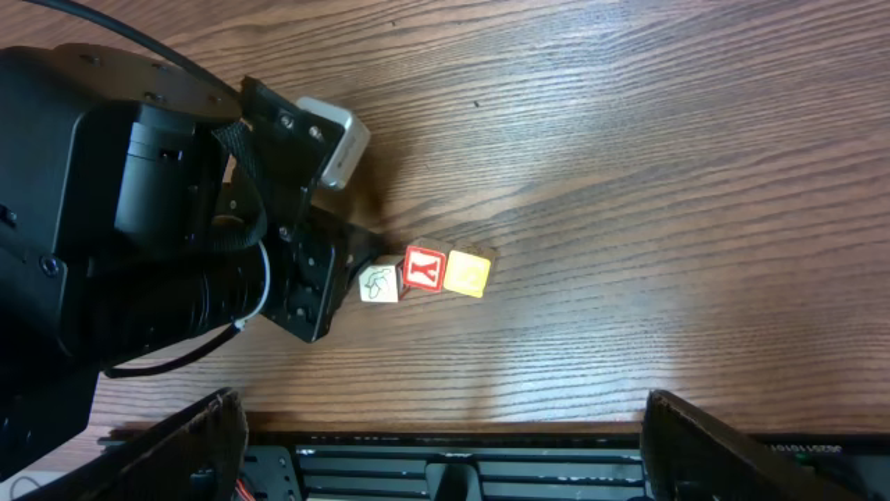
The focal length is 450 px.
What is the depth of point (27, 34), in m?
0.41
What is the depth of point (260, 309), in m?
0.26
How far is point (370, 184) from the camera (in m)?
0.36
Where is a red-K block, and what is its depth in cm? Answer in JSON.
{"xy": [424, 262], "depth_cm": 32.1}
